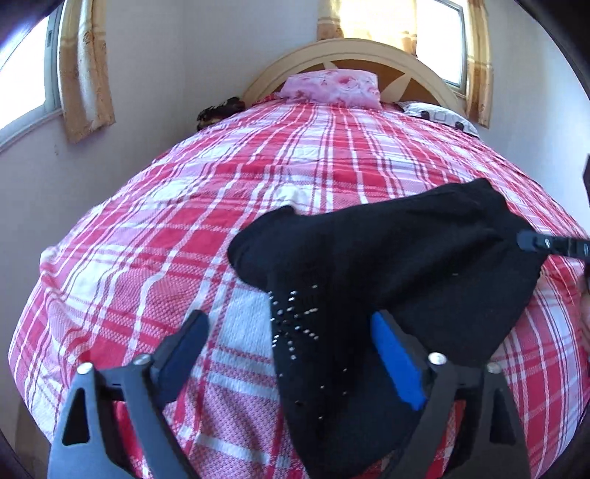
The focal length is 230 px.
How far from the camera would you say the pink pillow near (x=332, y=86) is (centimetres)? Tell me briefly.
96.2 centimetres or so.

How far is pixel (x=457, y=246) away from pixel (x=189, y=273) (centimetres)? Tell me briefly.
I get 20.4 centimetres.

how far away is the black pants near (x=387, y=258) from the camera in this shot
I need it in centimetres. Tell me briefly.
I'd estimate 12.3 centimetres.

Determine whether the white patterned pillow near (x=438, y=116) or pixel (x=346, y=212) is closer to the camera. Tell me briefly.
Pixel (x=346, y=212), it seems.

checking depth order, the red plaid bed near (x=221, y=206) or pixel (x=139, y=336) nearer the camera? Tell me briefly.
Pixel (x=139, y=336) is closer.

distance from camera to pixel (x=366, y=389) (centimetres)? Tell me briefly.
Close to 8.6 centimetres.

Compared with pixel (x=320, y=434), is pixel (x=230, y=127) farther from the camera? Return a boolean.
True

